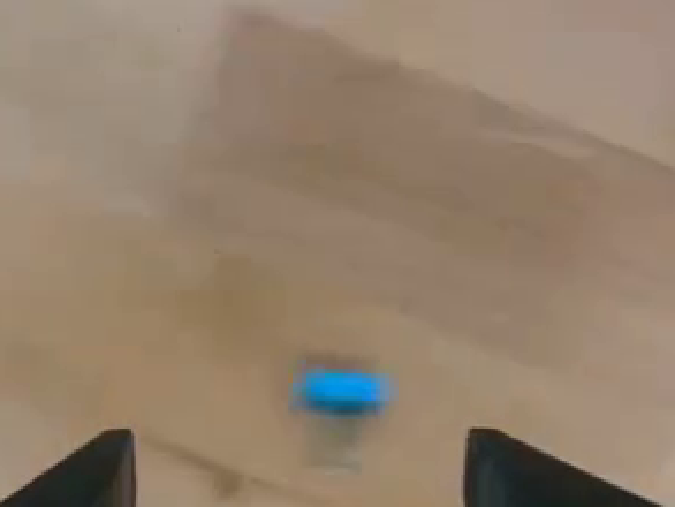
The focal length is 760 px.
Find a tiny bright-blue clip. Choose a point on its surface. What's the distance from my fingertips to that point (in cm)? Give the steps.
Where the fingertips would meet: pixel (322, 467), depth ~ 10.9 cm
Tiny bright-blue clip: pixel (342, 392), depth ~ 14.4 cm
Forward = object depth - fingertip depth = 14.4 - 10.9 = 3.5 cm
Right of the fingertips ~ 0.7 cm
Down from the fingertips ~ -0.8 cm
Straight-line distance = sqrt(forward**2 + right**2 + down**2) = sqrt(3.5**2 + 0.7**2 + (-0.8)**2) = 3.7 cm
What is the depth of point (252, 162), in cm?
13.3
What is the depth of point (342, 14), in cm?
12.4
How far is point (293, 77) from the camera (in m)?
0.128
